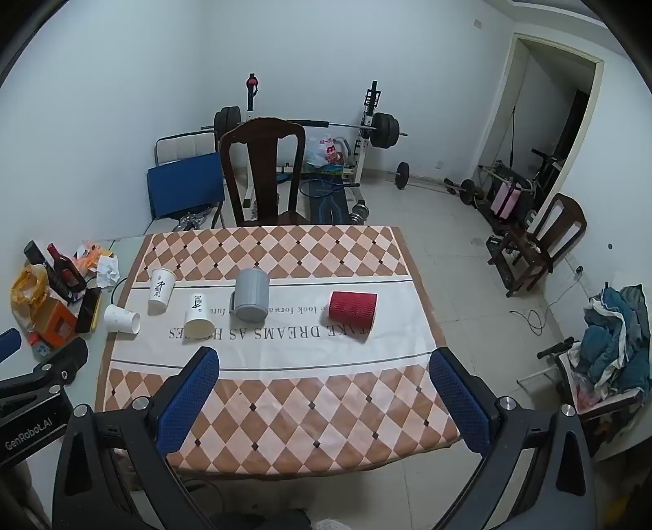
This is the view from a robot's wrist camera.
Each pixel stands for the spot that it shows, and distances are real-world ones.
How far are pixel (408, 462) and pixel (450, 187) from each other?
295.4 cm.
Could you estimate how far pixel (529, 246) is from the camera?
154.6 cm.
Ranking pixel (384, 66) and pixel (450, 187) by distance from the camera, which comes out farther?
Pixel (450, 187).
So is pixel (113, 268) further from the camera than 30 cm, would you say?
Yep.
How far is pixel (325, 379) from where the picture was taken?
51.6 cm.
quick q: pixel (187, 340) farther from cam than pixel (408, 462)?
Nope.
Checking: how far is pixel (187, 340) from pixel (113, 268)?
41.3 cm.
